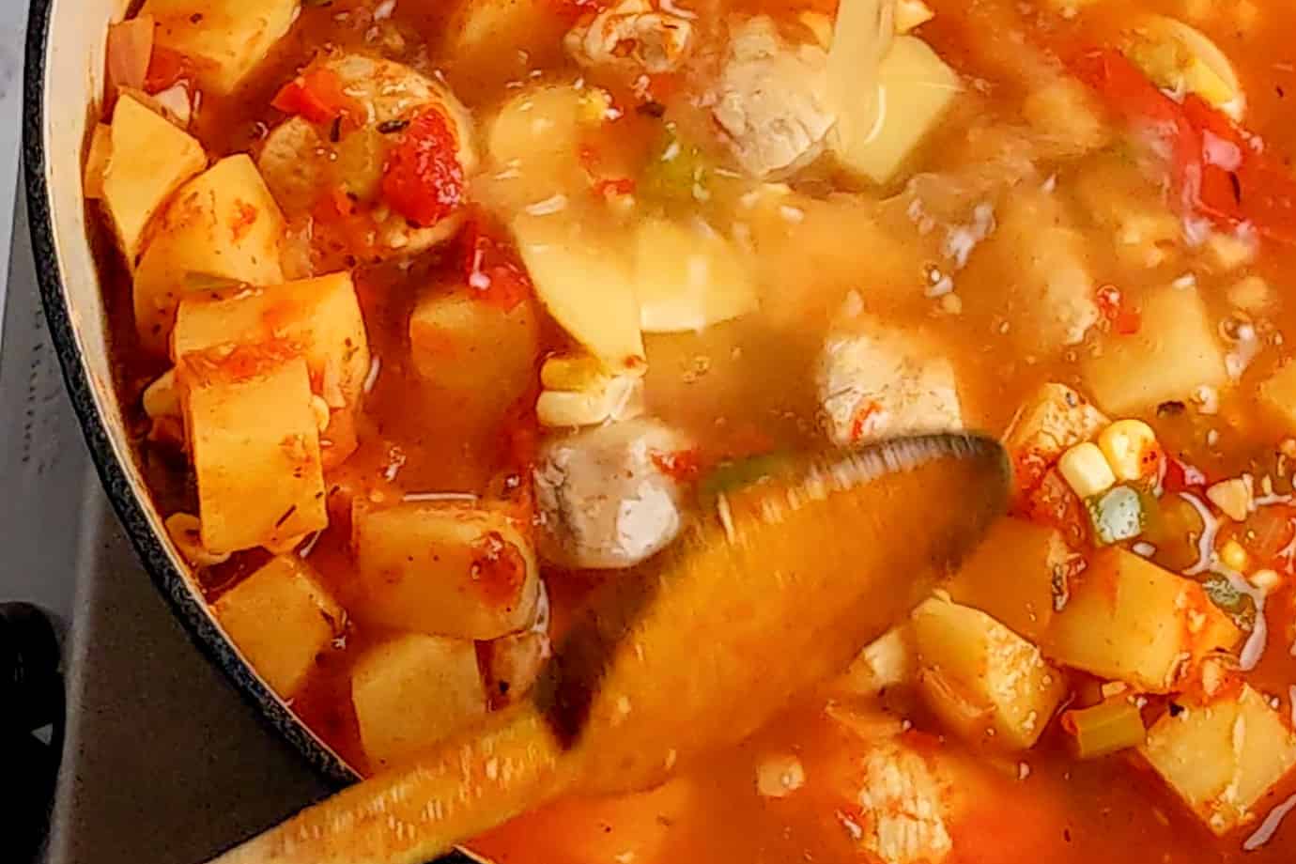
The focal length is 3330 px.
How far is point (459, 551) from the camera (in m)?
0.503
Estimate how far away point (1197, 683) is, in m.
0.511
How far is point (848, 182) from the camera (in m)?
0.543
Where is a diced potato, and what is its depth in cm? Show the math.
Pixel: (253, 448)
Edges: (237, 347), (268, 547)
Size in pixels = √((268 − 237)² + (547 − 347)²) = 202 px
Physical size ≈ 3.0 cm
Distance from the camera = focal length × physical size / size in pixels = 3330 × 3.0 / 202 = 49.5 cm
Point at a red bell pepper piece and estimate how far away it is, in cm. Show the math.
Pixel: (424, 171)
Edges: (418, 226), (431, 107)
Size in pixels = √((431 − 418)² + (226 − 107)²) = 120 px
Physical size ≈ 1.9 cm
Distance from the camera = focal length × physical size / size in pixels = 3330 × 1.9 / 120 = 52.7 cm
